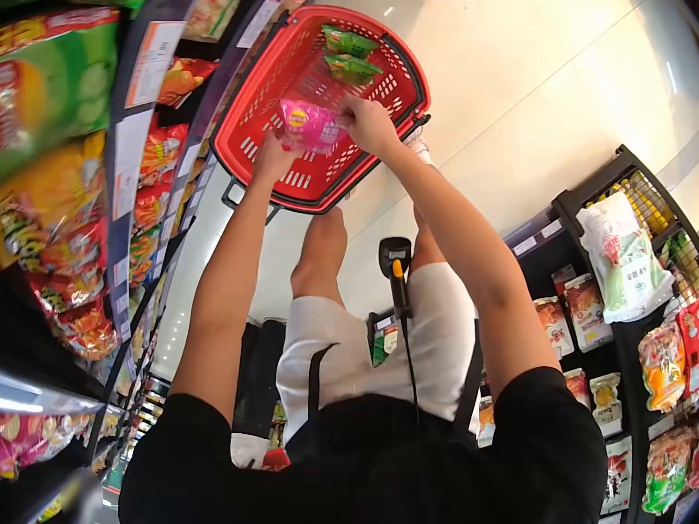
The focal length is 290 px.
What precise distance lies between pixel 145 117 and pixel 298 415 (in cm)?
54.2

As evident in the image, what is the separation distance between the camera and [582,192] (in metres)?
0.87

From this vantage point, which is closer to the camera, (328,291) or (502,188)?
(328,291)

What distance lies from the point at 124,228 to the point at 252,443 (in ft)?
4.16

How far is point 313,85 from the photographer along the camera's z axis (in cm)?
72.8

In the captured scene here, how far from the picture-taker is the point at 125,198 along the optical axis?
29.0 centimetres

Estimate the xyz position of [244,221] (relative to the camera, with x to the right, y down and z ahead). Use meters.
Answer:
(-0.154, -0.060, 0.402)

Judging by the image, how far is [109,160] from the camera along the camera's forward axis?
0.21 meters

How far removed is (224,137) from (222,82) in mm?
161

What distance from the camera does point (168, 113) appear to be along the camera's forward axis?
1.419 feet

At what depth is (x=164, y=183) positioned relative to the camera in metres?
0.52

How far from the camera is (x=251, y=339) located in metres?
1.64

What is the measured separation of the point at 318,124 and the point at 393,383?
0.46m

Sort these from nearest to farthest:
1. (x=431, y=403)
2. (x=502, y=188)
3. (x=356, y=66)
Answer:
(x=431, y=403) → (x=356, y=66) → (x=502, y=188)

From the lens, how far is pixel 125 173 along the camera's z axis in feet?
0.84

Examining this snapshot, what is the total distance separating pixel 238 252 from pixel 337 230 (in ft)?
1.50

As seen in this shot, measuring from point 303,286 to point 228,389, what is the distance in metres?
0.38

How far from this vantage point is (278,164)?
472 mm

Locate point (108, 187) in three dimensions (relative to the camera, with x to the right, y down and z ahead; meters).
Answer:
(-0.286, -0.092, 0.245)

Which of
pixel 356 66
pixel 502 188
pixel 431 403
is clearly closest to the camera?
pixel 431 403

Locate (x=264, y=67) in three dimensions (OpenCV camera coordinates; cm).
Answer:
(-15.3, -37.6, 44.1)

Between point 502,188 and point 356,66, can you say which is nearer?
point 356,66
